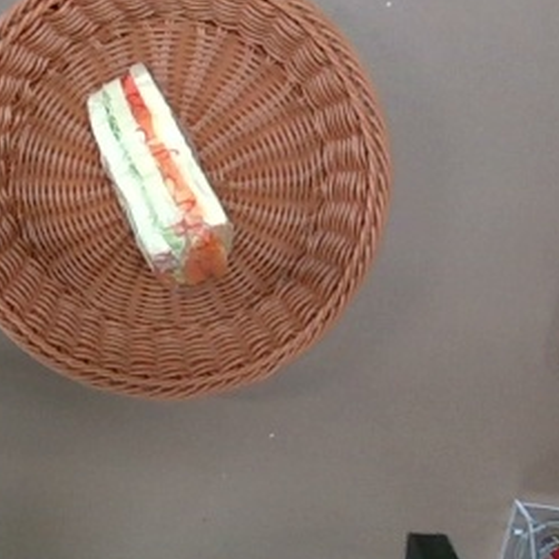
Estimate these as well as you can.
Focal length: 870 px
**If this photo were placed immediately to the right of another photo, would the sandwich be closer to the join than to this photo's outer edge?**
yes

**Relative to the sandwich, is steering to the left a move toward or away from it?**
toward

